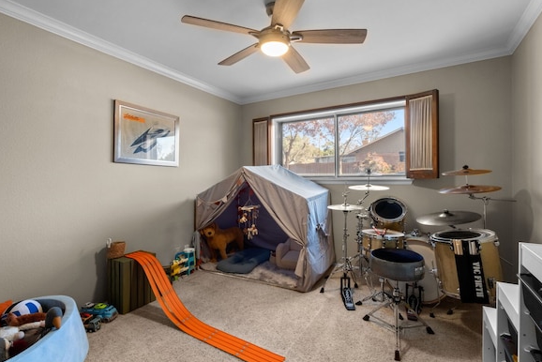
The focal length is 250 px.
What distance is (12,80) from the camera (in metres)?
2.17

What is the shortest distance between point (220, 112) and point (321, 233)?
2.64 metres

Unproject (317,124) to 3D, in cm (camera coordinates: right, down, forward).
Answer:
(79, -97, 421)

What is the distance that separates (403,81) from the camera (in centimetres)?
334

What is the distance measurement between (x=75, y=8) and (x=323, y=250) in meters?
3.62

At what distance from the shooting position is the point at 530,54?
2266mm

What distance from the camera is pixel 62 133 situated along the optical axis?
2477 millimetres

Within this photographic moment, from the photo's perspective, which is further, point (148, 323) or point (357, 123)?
point (357, 123)

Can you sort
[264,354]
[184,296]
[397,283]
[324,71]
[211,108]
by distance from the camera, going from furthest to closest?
1. [211,108]
2. [324,71]
3. [184,296]
4. [397,283]
5. [264,354]

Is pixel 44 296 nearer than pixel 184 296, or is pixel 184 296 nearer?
pixel 44 296

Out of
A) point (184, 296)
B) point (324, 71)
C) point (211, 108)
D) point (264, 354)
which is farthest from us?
point (211, 108)

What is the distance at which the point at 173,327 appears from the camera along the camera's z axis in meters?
2.35

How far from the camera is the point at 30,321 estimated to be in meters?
1.93

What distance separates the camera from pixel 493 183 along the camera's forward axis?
9.34ft

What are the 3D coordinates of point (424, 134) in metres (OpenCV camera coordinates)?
(1.93, -0.59, 3.12)

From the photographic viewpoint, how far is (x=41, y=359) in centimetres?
153

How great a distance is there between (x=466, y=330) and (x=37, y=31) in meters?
4.69

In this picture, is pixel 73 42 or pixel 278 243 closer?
pixel 73 42

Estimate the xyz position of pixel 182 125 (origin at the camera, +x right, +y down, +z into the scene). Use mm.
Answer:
(-1295, -825, 3676)

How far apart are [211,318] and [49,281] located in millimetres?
1553

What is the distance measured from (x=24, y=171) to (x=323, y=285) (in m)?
3.23

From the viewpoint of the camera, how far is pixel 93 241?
272 cm

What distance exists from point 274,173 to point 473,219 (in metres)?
2.29
